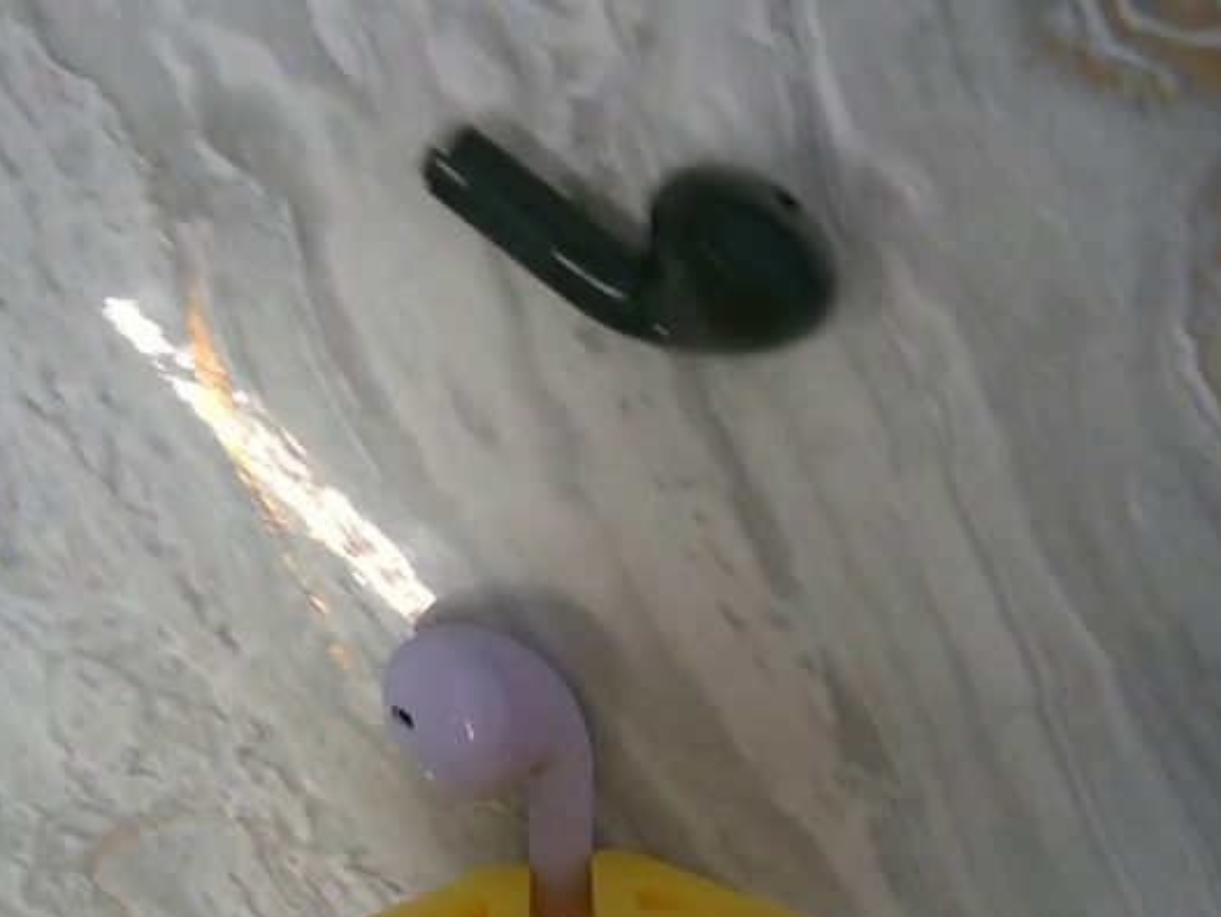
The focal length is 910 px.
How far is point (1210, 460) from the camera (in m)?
0.072
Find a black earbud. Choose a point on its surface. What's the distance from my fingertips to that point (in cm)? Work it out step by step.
Where the fingertips would meet: pixel (561, 901), depth ~ 9.3 cm
Black earbud: pixel (669, 251), depth ~ 6.3 cm
Forward = object depth - fingertip depth = 6.3 - 9.3 = -3.0 cm
Right of the fingertips ~ 0.7 cm
Down from the fingertips ~ -5.7 cm
Distance = sqrt(forward**2 + right**2 + down**2) = sqrt((-3.0)**2 + 0.7**2 + (-5.7)**2) = 6.5 cm
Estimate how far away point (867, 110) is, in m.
0.068
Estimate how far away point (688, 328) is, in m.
0.068
